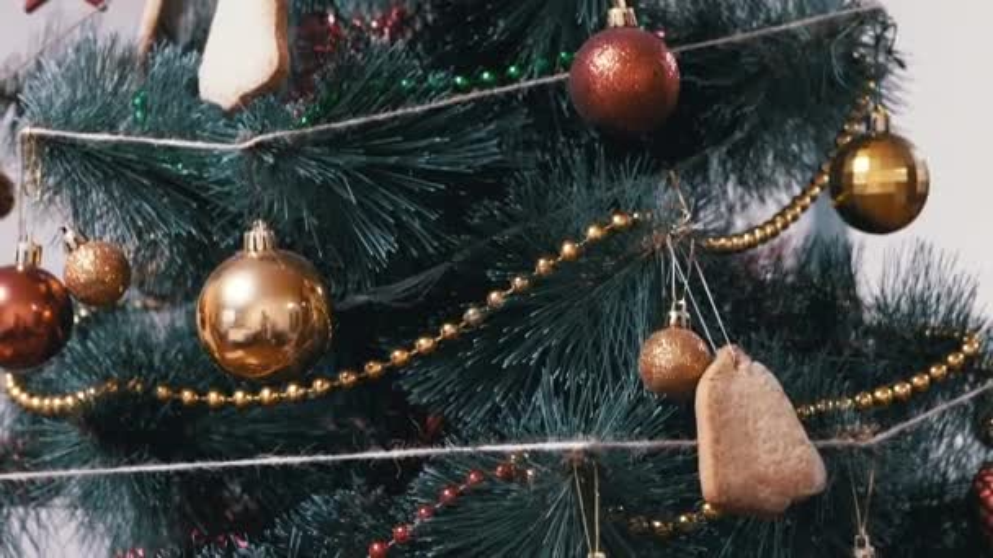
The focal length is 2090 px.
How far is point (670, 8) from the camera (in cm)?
127.4
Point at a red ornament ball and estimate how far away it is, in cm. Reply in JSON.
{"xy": [624, 80], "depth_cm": 108.4}
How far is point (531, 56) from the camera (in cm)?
121.3
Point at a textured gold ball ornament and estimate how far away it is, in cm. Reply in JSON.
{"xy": [263, 310], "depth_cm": 109.4}
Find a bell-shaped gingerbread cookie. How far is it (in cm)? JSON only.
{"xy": [752, 441], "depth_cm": 103.1}
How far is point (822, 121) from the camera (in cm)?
127.5
